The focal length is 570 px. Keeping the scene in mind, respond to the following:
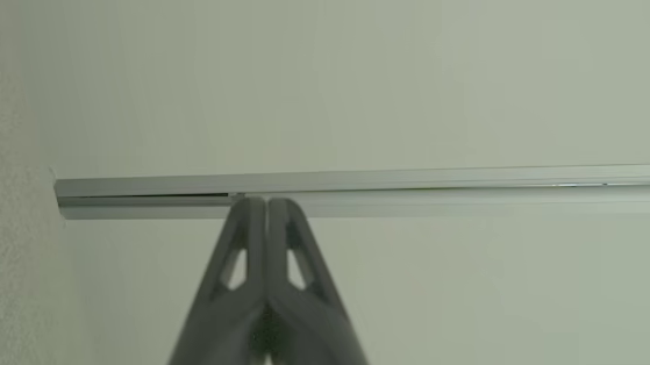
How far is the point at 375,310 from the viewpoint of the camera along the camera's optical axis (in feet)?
2.790

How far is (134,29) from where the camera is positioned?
25.46 inches

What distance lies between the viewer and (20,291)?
33.3cm

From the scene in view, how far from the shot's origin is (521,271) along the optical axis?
83.8cm

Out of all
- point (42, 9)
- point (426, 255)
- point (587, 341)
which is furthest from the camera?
point (587, 341)

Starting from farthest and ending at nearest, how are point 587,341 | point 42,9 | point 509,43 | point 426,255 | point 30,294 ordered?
point 587,341, point 426,255, point 509,43, point 42,9, point 30,294

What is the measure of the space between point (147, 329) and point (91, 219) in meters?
0.196

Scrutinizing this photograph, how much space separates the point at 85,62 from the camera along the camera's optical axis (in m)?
0.658

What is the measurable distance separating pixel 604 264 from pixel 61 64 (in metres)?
0.781

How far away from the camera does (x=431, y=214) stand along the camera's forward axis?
787 mm

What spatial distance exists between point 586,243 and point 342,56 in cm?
44.2

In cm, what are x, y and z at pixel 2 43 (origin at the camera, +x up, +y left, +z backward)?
(8.5, 19.4, -32.7)

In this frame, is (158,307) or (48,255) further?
(158,307)

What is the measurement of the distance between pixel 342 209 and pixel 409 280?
15.4 cm

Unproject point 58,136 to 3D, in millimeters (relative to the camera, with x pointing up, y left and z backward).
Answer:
(59, 337, -696)

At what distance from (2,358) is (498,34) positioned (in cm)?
60.7

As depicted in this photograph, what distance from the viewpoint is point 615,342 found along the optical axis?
0.904m

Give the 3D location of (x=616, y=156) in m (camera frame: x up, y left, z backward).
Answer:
(0.035, -0.381, -0.770)

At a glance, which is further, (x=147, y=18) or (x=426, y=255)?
(x=426, y=255)

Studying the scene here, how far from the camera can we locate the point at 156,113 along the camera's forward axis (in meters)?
0.694

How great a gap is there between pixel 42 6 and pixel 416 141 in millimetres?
480

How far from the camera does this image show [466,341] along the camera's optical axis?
88.7 centimetres
